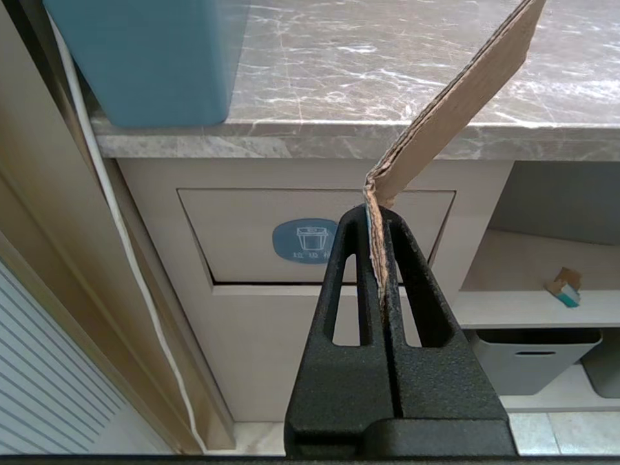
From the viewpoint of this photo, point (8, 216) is 369 mm away.
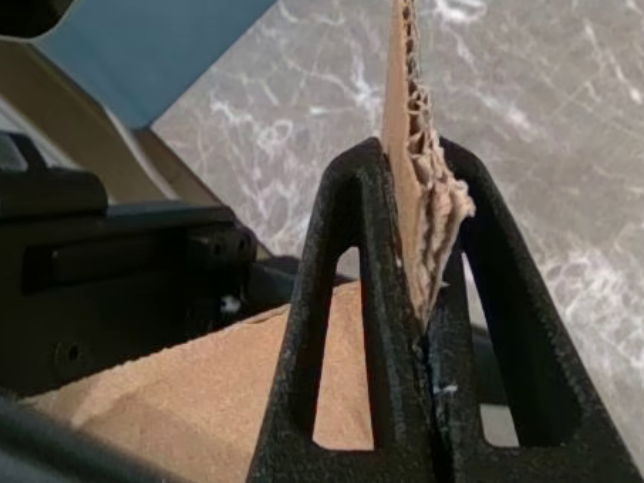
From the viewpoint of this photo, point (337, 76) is 432 mm away.
